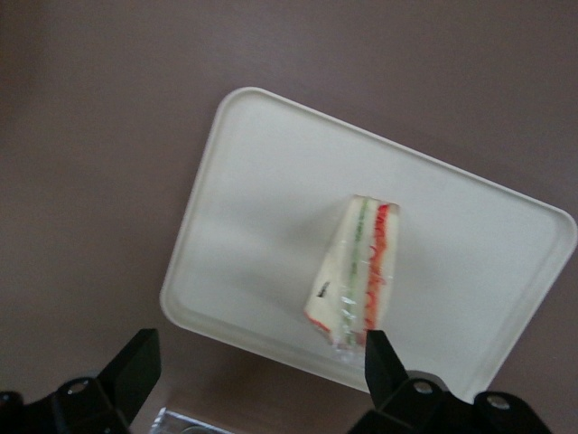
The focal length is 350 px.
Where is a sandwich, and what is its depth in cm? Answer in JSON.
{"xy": [357, 271], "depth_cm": 31.6}
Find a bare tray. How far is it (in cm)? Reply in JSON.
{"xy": [261, 226], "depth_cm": 36.5}
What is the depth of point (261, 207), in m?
0.360
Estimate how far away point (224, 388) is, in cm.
41.8
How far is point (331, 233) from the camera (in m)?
0.365
